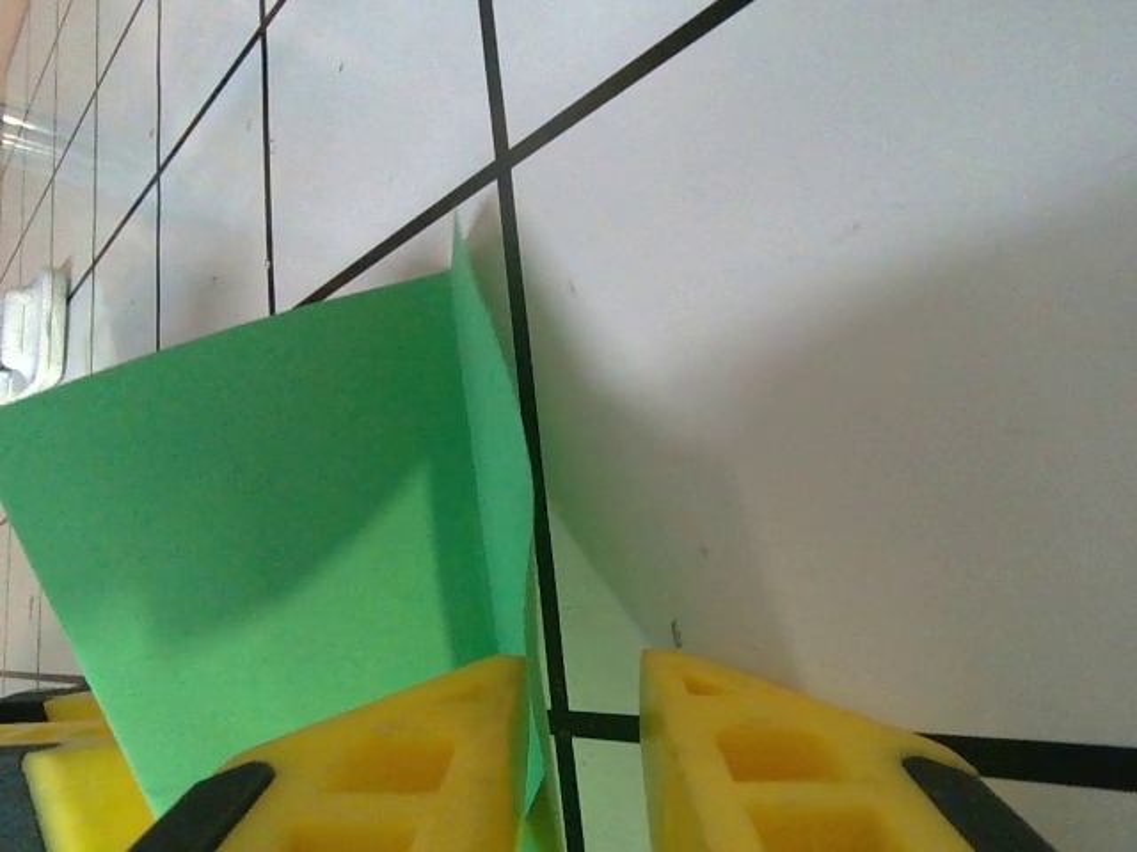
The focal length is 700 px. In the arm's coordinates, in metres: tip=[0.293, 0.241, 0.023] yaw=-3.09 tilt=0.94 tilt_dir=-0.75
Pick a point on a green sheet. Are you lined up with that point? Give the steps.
Green sheet: at (274, 513)
Going straight down, the gripper lands at: (644, 678)
Offset right in the image ~ -0.056 m
Offset up in the image ~ 0.026 m
Image right, in the arm's axes = (cos(yaw), sin(yaw)) = (cos(-3.09), sin(-3.09)) = (-0.999, -0.052)
Image up, in the arm's axes = (-sin(yaw), cos(yaw)) = (0.052, -0.999)
Move = offset right * image right + offset up * image up = -0.056 * (-0.999, -0.052) + 0.026 * (0.052, -0.999) = (0.057, -0.023) m
Target = tip + move = (0.293, 0.241) + (0.057, -0.023) = (0.350, 0.218) m
Length of the move = sqrt(0.057**2 + (-0.023)**2) = 0.061 m
Lined up (within 0.02 m)? 0.061 >= 0.02, so no
